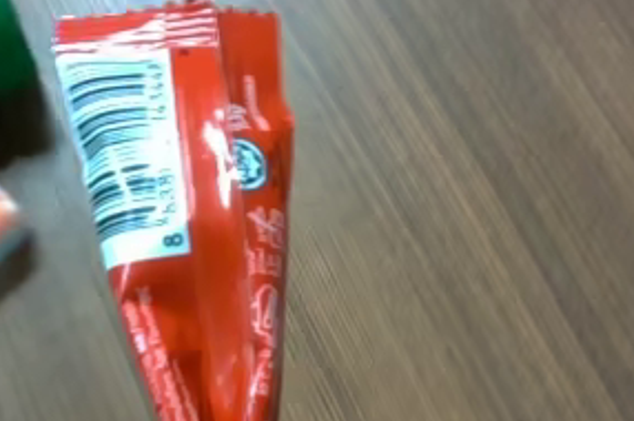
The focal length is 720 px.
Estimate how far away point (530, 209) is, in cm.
30.4
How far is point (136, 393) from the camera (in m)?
0.28
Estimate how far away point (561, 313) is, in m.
0.29
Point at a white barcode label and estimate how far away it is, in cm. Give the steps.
Location: (116, 89)
Edge pixels: (82, 162), (180, 149)
Size in pixels = sqrt((180 - 82)^2 + (162 - 149)^2) = 99 px
Physical size ≈ 1.4 cm
Depth = focal length * physical size / size in pixels = 720 * 1.4 / 99 = 10.2 cm
